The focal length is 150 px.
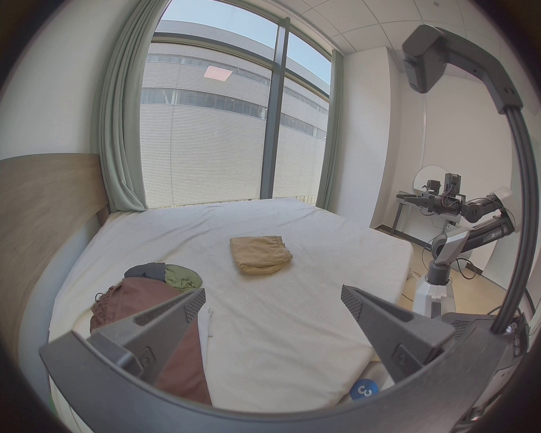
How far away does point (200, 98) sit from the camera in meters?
1.056

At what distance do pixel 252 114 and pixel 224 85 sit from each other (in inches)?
17.20

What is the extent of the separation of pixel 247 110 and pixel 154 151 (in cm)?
102.6

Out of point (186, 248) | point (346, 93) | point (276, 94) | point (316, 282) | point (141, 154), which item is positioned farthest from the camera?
point (346, 93)

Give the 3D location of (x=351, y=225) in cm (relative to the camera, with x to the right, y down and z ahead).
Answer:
(67.3, 7.4, 112.1)

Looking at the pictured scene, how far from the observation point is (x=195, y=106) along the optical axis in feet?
3.498

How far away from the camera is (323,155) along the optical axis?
7.011ft

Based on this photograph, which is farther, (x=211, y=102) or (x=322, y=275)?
(x=211, y=102)

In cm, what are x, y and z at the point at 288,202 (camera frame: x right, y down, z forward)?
(20.7, -16.3, 166.1)

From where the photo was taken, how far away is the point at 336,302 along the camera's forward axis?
42.0cm

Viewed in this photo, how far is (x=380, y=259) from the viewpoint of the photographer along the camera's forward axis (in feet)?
2.184

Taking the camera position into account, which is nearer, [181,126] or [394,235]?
[181,126]

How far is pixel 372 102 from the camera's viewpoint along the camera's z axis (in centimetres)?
142.1

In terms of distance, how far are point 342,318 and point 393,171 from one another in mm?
2443

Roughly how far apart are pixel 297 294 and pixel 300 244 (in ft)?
1.128

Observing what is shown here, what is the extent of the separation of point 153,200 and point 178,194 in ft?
0.804

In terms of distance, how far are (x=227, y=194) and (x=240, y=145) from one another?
0.550 metres

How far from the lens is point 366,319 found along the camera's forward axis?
0.056 m

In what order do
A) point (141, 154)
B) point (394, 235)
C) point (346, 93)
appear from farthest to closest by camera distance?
point (394, 235)
point (346, 93)
point (141, 154)

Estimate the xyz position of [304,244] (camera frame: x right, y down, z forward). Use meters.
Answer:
(0.187, 0.151, 0.776)

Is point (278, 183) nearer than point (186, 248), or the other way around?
point (186, 248)

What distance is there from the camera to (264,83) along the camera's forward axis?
1.340 meters

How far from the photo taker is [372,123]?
151.8 cm
